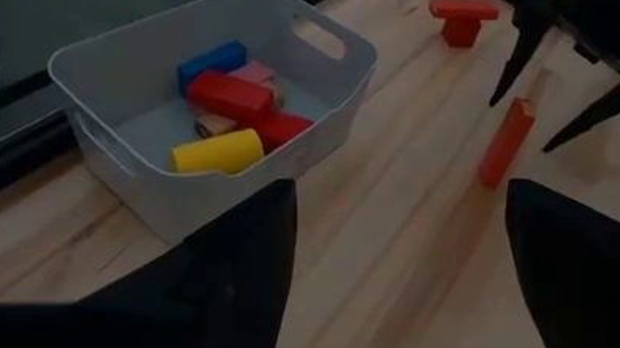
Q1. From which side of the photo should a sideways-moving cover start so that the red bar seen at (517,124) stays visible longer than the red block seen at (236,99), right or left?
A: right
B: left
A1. B

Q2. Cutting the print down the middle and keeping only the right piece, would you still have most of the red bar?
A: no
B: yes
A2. B

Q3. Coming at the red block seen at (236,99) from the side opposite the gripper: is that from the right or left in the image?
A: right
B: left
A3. B

